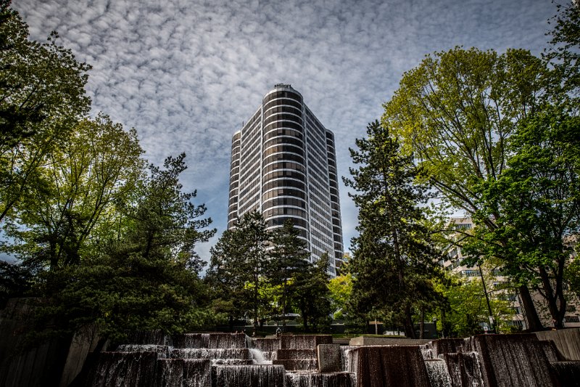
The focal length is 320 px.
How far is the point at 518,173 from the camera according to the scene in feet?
53.6

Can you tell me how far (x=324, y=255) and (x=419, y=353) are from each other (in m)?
32.9

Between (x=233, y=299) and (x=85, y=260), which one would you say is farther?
(x=233, y=299)

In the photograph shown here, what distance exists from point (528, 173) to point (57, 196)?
27410 mm

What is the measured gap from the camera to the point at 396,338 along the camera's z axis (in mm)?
21469

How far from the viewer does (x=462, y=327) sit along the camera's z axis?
4253 centimetres

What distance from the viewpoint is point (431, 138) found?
22.2 meters

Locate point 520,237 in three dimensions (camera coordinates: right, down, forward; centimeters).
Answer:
(1192, 225, 1634)

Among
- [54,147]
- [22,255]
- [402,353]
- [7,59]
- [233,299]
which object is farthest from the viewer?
[233,299]

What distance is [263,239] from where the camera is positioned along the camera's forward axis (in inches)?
1572

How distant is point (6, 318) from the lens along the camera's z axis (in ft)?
38.0

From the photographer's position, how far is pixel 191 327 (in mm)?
15273

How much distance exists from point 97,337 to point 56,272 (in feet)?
20.1

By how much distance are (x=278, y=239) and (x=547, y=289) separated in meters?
26.6

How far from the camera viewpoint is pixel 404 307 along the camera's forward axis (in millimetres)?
22219

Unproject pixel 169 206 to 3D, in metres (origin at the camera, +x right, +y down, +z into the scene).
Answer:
(-6.93, 0.75, 18.19)

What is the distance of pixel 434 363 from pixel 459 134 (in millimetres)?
14639

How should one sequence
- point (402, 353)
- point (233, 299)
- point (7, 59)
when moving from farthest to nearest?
point (233, 299) > point (7, 59) > point (402, 353)

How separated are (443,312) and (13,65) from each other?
1677 inches

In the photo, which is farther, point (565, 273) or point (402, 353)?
point (565, 273)

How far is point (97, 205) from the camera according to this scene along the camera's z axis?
20.0m

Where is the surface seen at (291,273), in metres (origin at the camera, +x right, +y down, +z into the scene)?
(0.22, 9.68, 38.44)

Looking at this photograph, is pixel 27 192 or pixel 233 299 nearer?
pixel 27 192
